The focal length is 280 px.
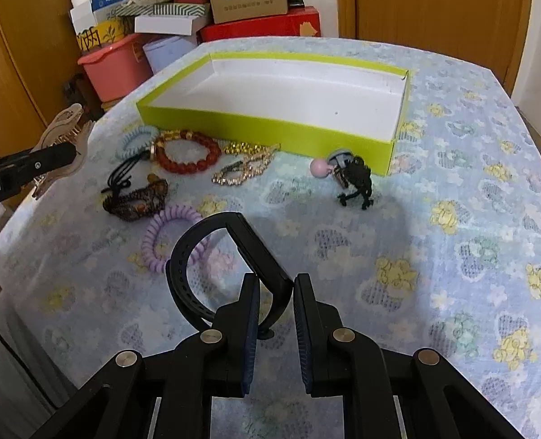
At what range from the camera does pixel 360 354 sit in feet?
0.21

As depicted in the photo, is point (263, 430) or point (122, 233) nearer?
point (263, 430)

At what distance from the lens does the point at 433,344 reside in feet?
0.40

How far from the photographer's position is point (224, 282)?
16.4 cm

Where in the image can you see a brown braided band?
(138, 201)

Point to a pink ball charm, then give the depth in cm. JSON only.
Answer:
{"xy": [321, 168], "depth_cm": 20.0}

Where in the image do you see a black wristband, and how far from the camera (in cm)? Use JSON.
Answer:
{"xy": [226, 267], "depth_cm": 17.0}

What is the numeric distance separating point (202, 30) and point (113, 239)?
2.769 feet

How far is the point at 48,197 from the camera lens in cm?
25.2

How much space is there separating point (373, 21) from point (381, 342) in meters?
1.08

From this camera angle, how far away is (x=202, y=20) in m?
0.70

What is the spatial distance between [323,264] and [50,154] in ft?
0.69

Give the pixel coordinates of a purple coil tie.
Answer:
(168, 240)

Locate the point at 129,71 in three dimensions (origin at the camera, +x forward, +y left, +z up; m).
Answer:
(0.758, 0.484, 0.501)

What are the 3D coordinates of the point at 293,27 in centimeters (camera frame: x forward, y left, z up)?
(73.9, -7.5, 62.0)

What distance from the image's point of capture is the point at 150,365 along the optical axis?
0.07 m

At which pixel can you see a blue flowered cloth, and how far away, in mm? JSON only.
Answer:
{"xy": [456, 226], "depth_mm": 162}

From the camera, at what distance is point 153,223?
19.2 cm

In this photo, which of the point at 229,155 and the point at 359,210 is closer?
the point at 359,210

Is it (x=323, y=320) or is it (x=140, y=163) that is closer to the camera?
(x=323, y=320)

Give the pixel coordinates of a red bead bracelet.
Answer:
[187, 154]

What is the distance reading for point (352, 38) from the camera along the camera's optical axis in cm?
87.1

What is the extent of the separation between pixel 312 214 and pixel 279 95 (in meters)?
0.17
